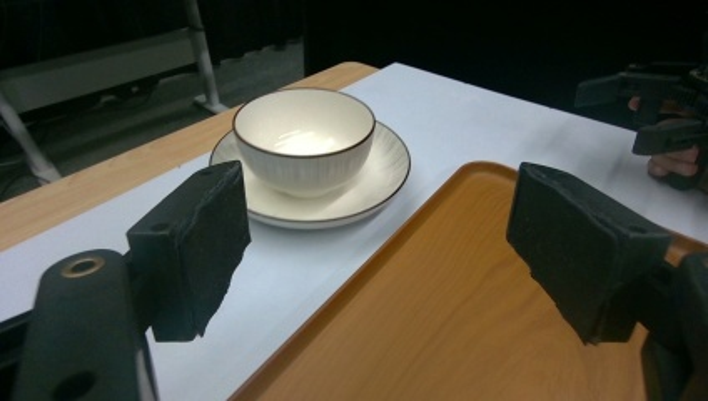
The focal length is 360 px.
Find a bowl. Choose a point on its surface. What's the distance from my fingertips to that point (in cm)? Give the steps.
Where the fingertips would meet: at (370, 184), depth ≈ 10.8 cm
Bowl: at (303, 127), depth ≈ 35.3 cm
Ahead = object depth - fingertip depth = 35.3 - 10.8 = 24.5 cm
Right of the fingertips ≈ -5.4 cm
Down from the fingertips ≈ -6.6 cm
Straight-line distance = √(ahead² + right² + down²) = √(24.5² + (-5.4)² + (-6.6)²) = 25.9 cm
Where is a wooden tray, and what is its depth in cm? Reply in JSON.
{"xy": [441, 328], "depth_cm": 23.6}
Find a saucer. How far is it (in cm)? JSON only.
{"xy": [354, 201], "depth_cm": 32.3}
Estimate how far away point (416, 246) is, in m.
0.29
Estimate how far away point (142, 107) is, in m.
1.90
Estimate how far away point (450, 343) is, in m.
0.23
